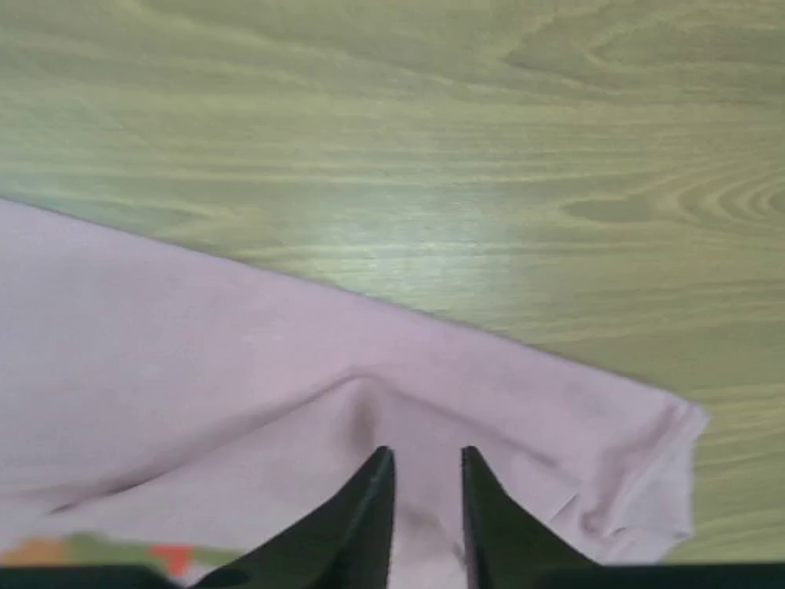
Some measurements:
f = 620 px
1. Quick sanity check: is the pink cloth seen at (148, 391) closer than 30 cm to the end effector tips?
yep
